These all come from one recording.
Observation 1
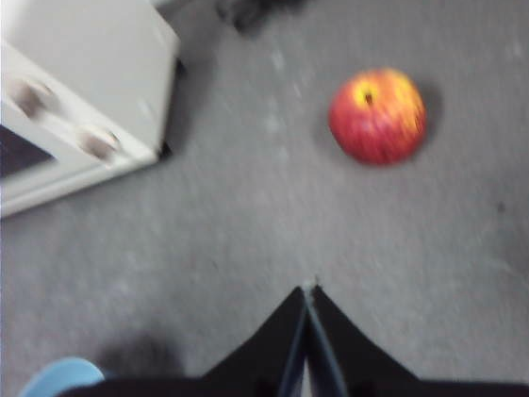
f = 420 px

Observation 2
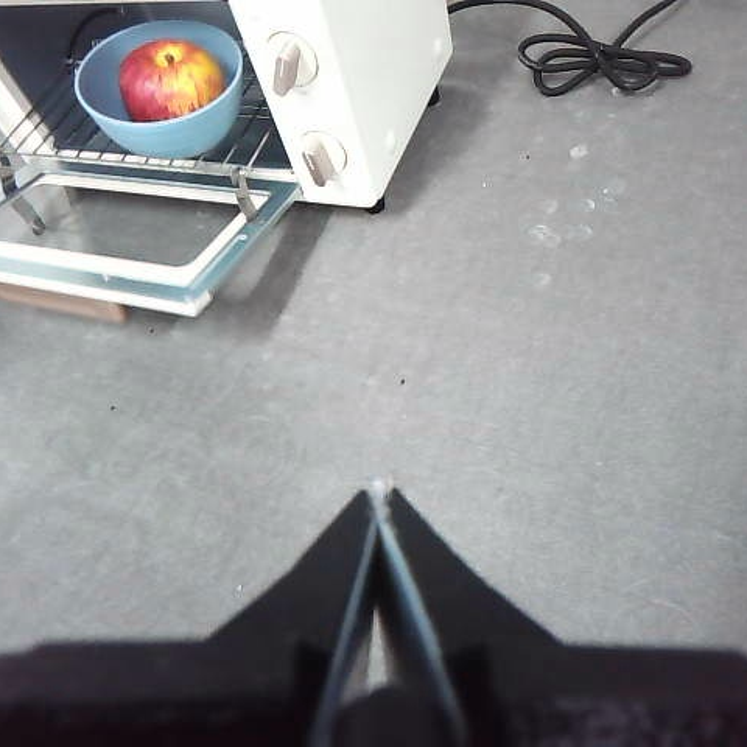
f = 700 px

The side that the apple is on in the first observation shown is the right.
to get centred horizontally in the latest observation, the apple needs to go right.
